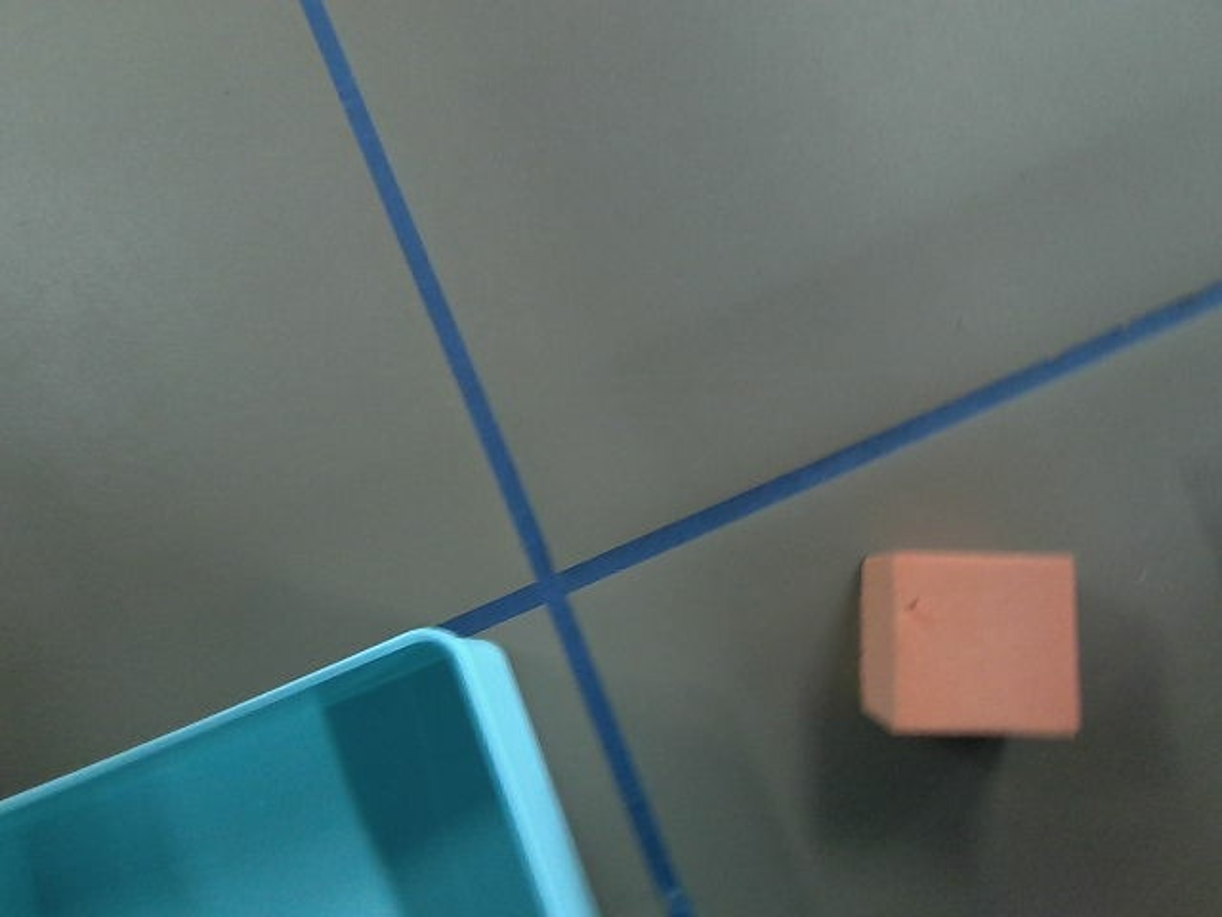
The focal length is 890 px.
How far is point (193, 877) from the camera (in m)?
0.366
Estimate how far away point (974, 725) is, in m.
0.303
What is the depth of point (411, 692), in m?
0.369
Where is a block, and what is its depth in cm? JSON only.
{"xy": [969, 635], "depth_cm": 30.8}
